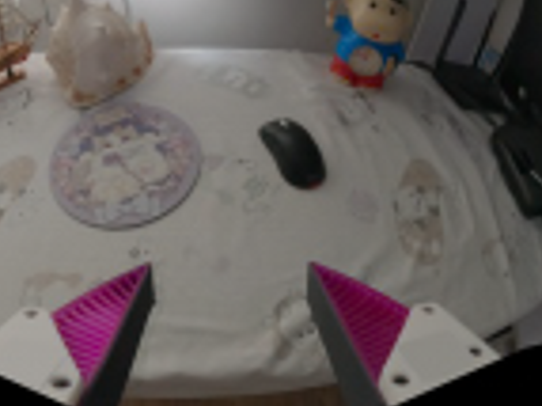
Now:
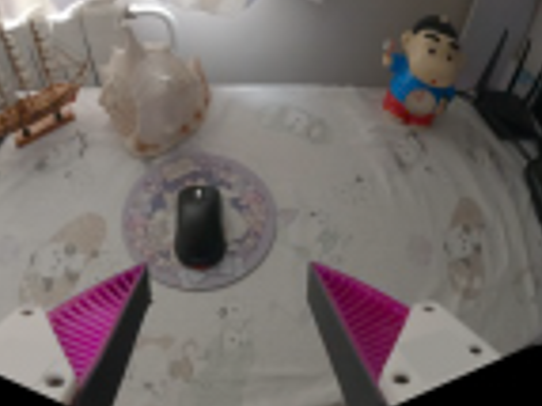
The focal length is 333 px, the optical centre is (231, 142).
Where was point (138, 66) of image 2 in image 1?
[78, 18]
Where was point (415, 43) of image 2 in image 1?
[357, 0]
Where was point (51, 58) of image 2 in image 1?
[5, 16]
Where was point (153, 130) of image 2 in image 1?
[89, 79]
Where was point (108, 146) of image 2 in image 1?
[49, 98]
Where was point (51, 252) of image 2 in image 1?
out of view
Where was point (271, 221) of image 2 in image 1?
[194, 166]
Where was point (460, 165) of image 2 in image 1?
[413, 127]
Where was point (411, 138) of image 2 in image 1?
[358, 99]
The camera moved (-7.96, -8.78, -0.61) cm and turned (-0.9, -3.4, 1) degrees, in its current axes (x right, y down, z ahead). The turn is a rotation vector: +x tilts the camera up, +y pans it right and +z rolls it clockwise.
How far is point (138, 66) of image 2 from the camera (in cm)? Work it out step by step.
Same point in image 1: (78, 18)
Lens distortion: too large to triangulate
Depth by eye ≈ 48.7 cm
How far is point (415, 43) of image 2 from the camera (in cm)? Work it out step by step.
Same point in image 1: (357, 0)
Lens distortion: too large to triangulate
Depth by eye ≈ 50.7 cm
